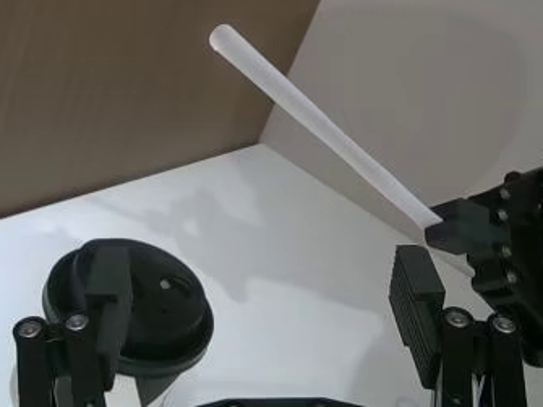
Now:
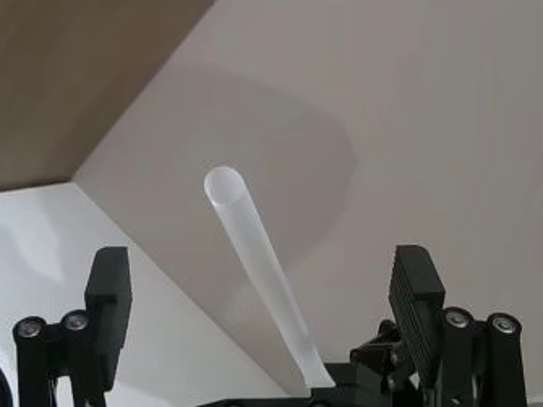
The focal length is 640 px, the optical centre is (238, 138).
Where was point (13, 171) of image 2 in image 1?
[203, 140]
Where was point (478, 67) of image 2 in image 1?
out of view
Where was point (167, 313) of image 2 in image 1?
[367, 241]
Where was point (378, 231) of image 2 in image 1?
out of view
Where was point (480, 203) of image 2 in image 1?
out of view
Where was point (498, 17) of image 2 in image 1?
out of view
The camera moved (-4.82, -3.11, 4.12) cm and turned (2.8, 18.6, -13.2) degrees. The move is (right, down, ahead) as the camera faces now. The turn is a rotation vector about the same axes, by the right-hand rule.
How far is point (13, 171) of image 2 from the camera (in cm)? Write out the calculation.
Same point in image 1: (203, 140)
Lens distortion: small
With the camera's turn undone = (203, 140) rotated by (-2.8, -18.6, 13.2) degrees = (-19, 139)
Disparity in x = -19 − 13 = -32 px
Pixels from centre = -19 − 238 = -257 px
Depth = (focal length × move right − pixels from centre × move ahead) / disparity = (640 × (-4.82) − (-257) × 4.12) / (-32) = (-3084.8 − (-1058.84)) / (-32) = -2025.96 / (-32) = 63.3 cm
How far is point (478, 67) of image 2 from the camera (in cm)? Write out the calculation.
Same point in image 1: out of view, so can't triangulate
Estimated depth ≈ 66.2 cm
